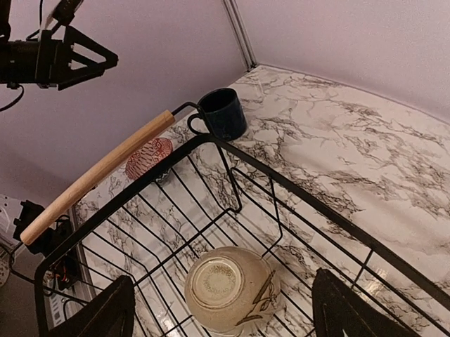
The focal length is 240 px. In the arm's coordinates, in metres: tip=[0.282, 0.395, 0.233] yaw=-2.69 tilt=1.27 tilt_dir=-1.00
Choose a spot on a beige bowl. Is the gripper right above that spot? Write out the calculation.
Beige bowl: pixel (232, 287)
Where the gripper would land: (283, 332)
Error right in the image ≈ -0.037 m
Error up in the image ≈ 0.045 m
Image right, in the arm's axes = (cos(yaw), sin(yaw)) = (cos(-2.69), sin(-2.69)) = (-0.900, -0.436)
Image up, in the arm's axes = (-sin(yaw), cos(yaw)) = (0.436, -0.900)
Move = error right × image right + error up × image up = -0.037 × (-0.900, -0.436) + 0.045 × (0.436, -0.900) = (0.053, -0.024) m
Goal = tip + move = (0.282, 0.395) + (0.053, -0.024) = (0.335, 0.371) m
Distance to move = √(0.053² + (-0.024)²) = 0.058 m
Lined up (within 0.02 m)? 0.058 ≥ 0.02, so no
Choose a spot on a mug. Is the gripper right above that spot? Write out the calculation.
Mug: pixel (221, 112)
Where the gripper would land: (283, 332)
Error right in the image ≈ -0.047 m
Error up in the image ≈ 0.372 m
Image right, in the arm's axes = (cos(yaw), sin(yaw)) = (cos(-2.69), sin(-2.69)) = (-0.900, -0.436)
Image up, in the arm's axes = (-sin(yaw), cos(yaw)) = (0.436, -0.900)
Move = error right × image right + error up × image up = -0.047 × (-0.900, -0.436) + 0.372 × (0.436, -0.900) = (0.204, -0.314) m
Goal = tip + move = (0.282, 0.395) + (0.204, -0.314) = (0.486, 0.081) m
Distance to move = √(0.204² + (-0.314)²) = 0.374 m
Lined up (within 0.02 m)? 0.374 ≥ 0.02, so no
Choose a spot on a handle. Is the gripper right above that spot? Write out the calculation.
Handle: pixel (158, 126)
Where the gripper would land: (283, 332)
Error right in the image ≈ -0.084 m
Error up in the image ≈ 0.198 m
Image right, in the arm's axes = (cos(yaw), sin(yaw)) = (cos(-2.69), sin(-2.69)) = (-0.900, -0.436)
Image up, in the arm's axes = (-sin(yaw), cos(yaw)) = (0.436, -0.900)
Move = error right × image right + error up × image up = -0.084 × (-0.900, -0.436) + 0.198 × (0.436, -0.900) = (0.162, -0.142) m
Goal = tip + move = (0.282, 0.395) + (0.162, -0.142) = (0.444, 0.253) m
Distance to move = √(0.162² + (-0.142)²) = 0.215 m
Lined up (within 0.02 m)? 0.215 ≥ 0.02, so no
